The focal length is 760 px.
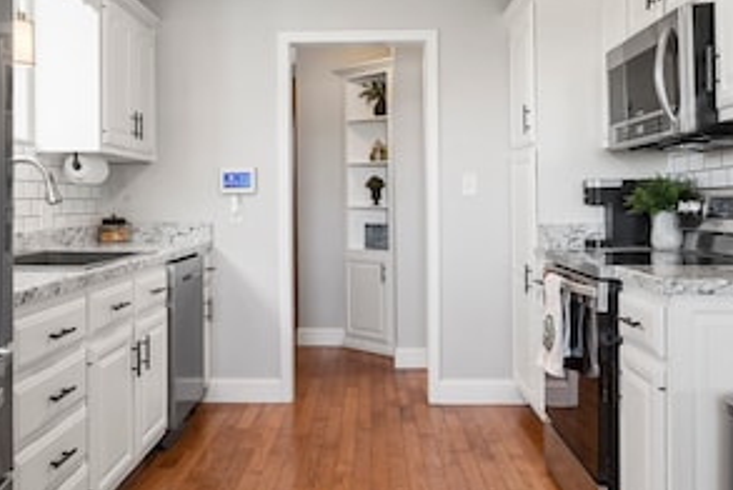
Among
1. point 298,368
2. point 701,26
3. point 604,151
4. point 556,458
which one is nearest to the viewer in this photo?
point 701,26

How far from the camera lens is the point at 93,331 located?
101 inches

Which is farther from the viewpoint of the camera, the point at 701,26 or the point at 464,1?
the point at 464,1

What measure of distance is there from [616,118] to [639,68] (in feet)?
1.24

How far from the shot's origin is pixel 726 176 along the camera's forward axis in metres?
3.22

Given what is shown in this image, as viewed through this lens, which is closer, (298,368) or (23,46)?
(23,46)

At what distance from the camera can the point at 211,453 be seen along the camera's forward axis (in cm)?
349

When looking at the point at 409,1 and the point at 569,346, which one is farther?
the point at 409,1

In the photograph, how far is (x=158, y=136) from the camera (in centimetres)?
431

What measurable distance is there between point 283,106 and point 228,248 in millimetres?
875

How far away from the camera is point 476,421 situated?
399 centimetres

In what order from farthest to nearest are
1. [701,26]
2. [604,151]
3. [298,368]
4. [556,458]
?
[298,368] > [604,151] > [556,458] > [701,26]

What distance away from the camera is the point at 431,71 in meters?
4.27

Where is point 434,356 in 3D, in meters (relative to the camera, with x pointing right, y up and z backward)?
(0.37, -0.62, -4.32)

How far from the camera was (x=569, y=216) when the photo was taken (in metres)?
3.70

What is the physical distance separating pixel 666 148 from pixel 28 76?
9.42 feet

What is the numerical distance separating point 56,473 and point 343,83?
14.2 feet

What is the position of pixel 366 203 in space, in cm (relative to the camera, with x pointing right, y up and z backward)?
(-1, 33, -595)

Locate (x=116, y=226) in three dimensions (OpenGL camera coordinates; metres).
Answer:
(-1.38, 0.11, -4.14)

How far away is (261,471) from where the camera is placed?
10.7 feet

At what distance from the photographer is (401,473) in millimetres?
3234

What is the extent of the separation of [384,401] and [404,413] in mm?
281

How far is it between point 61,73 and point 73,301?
139 centimetres
